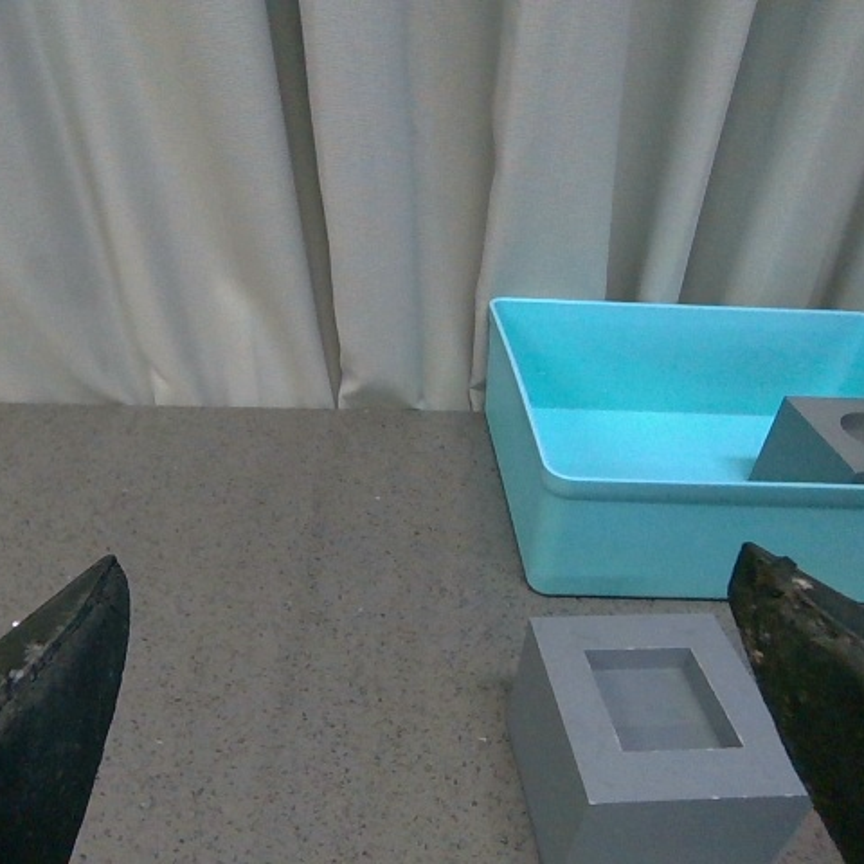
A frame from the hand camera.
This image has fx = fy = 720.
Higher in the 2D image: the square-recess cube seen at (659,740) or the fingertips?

The fingertips

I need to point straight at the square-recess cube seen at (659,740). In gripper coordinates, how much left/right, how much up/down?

Right 4.8 inches / down 7.8 inches

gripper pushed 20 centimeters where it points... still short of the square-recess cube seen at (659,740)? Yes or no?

No

